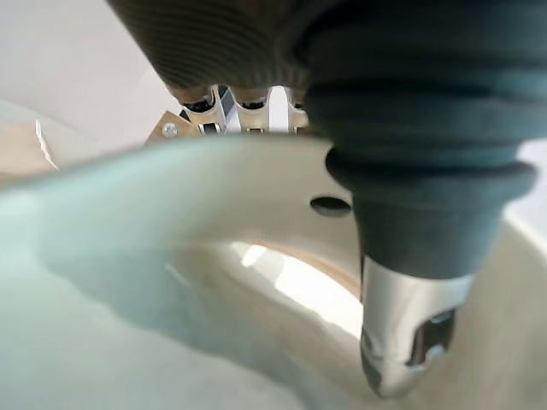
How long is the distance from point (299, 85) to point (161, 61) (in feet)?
0.145

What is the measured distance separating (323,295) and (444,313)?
71mm

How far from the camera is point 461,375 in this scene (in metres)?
0.070

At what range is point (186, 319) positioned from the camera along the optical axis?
13.7 centimetres

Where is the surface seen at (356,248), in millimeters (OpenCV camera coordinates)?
(31, 15, 107)

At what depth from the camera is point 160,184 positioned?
8.9 cm

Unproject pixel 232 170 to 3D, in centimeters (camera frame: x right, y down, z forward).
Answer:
(-1.9, -1.6, 9.7)

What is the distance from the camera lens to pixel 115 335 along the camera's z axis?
67mm

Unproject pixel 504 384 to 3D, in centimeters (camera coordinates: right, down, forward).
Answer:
(5.7, 4.5, 6.6)

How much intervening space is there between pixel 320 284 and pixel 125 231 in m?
0.090

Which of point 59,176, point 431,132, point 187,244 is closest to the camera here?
point 431,132

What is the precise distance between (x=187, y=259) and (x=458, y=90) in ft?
0.438

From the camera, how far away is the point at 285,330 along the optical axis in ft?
0.294

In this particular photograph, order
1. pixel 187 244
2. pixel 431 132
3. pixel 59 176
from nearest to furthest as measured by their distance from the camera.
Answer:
pixel 431 132
pixel 59 176
pixel 187 244

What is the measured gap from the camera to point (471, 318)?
0.073 meters

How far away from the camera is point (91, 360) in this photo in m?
0.061

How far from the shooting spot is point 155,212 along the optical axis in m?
0.097

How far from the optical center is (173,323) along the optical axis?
132 millimetres

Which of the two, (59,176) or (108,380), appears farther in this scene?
(59,176)

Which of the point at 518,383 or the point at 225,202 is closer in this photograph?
the point at 518,383

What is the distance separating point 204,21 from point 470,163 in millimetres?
65
